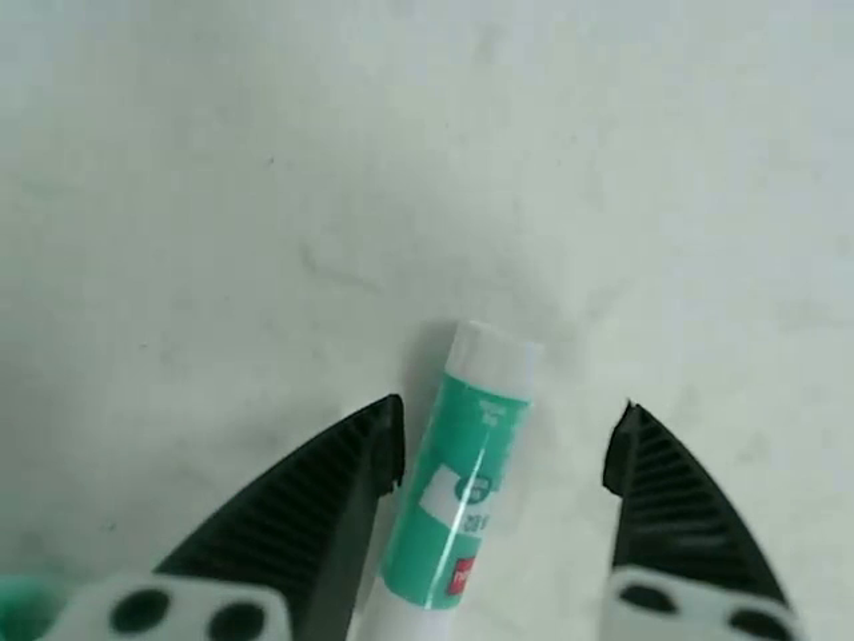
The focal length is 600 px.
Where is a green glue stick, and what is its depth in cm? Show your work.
Location: (487, 379)
Opposite edges: (411, 478), (491, 504)
Size in the image = √((491 − 411)² + (504 − 478)²) = 84 px
Physical size ≈ 2.0 cm
Depth = focal length × physical size ÷ size in the image = 600 × 2.0 ÷ 84 = 14.3 cm
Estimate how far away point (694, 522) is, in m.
0.091
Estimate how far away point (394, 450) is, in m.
0.136
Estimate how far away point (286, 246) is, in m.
0.155
